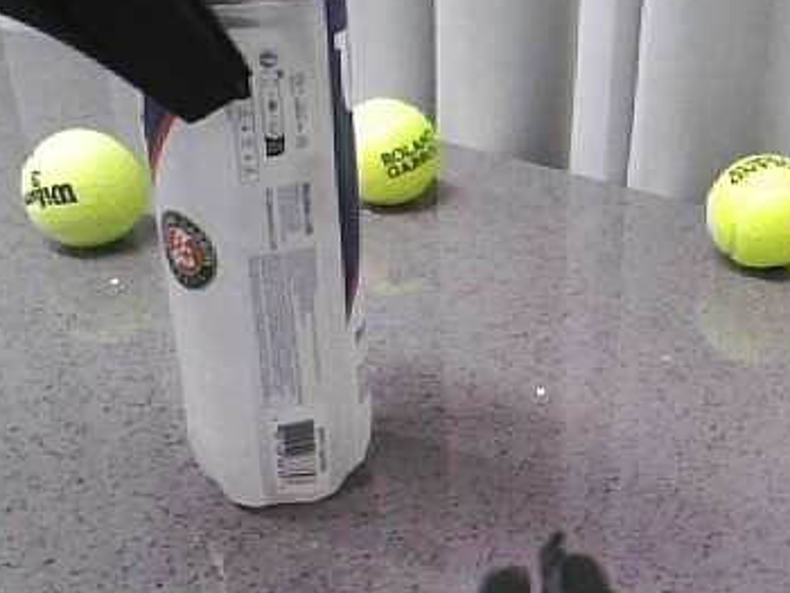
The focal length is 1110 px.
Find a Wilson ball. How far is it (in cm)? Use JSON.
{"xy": [82, 186], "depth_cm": 62.3}
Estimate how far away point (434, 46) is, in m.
0.830
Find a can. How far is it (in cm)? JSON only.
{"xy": [256, 188], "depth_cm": 37.5}
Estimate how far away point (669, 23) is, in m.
0.705
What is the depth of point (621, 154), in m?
0.769
